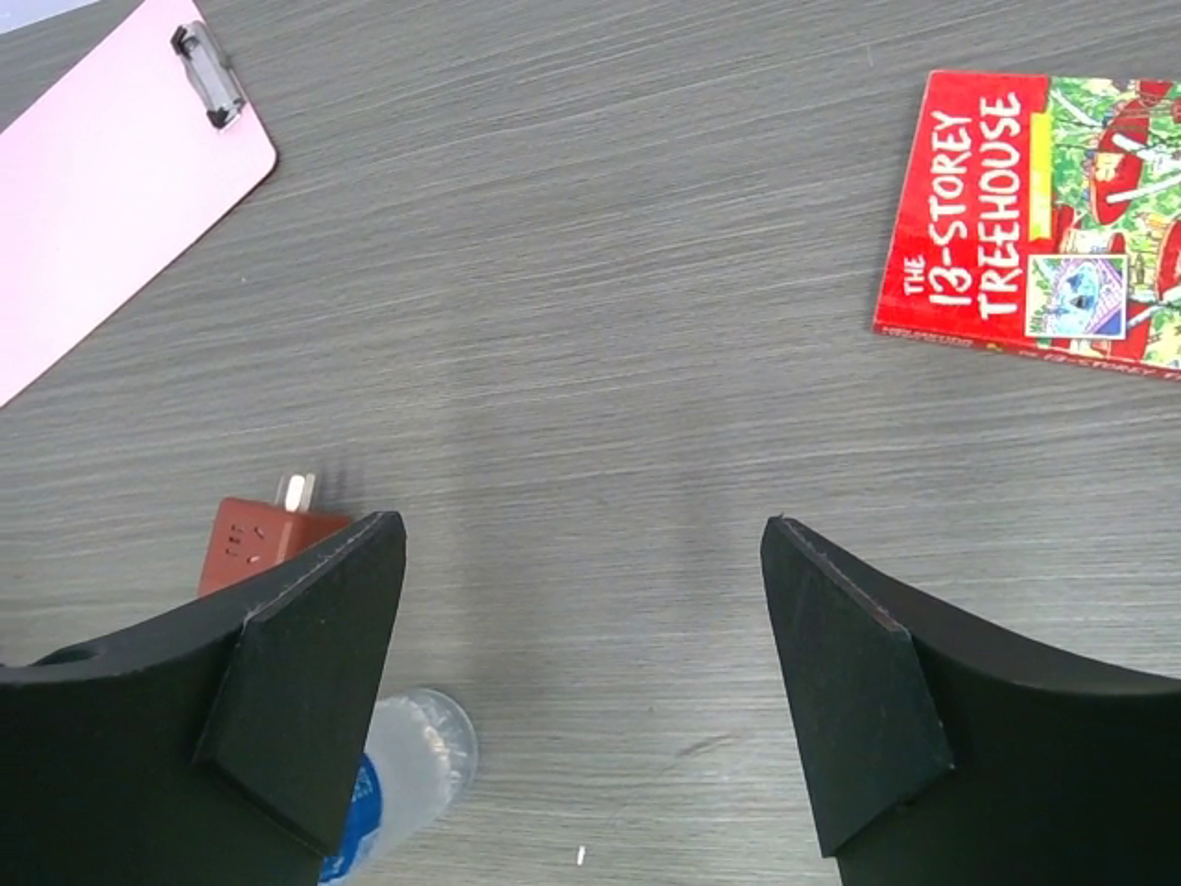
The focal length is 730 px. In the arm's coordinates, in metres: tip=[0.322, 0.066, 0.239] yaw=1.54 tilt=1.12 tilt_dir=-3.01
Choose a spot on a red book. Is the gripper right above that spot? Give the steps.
Red book: at (1036, 248)
Going straight down, the gripper lands at: (727, 572)
Gap right in the picture ≈ 0.148 m
Gap up in the picture ≈ 0.144 m
Picture right, in the arm's axes = (cos(yaw), sin(yaw)) = (cos(1.54), sin(1.54)) = (0.031, 1.000)
Picture up, in the arm's axes = (-sin(yaw), cos(yaw)) = (-1.000, 0.031)
Move = gap right × picture right + gap up × picture up = 0.148 × (0.031, 1.000) + 0.144 × (-1.000, 0.031) = (-0.139, 0.152) m
New position = tip + move = (0.322, 0.066) + (-0.139, 0.152) = (0.183, 0.218) m
Length of the move = √((-0.139)² + 0.152²) = 0.206 m
Lined up (within 0.02 m)? 0.206 ≥ 0.02, so no
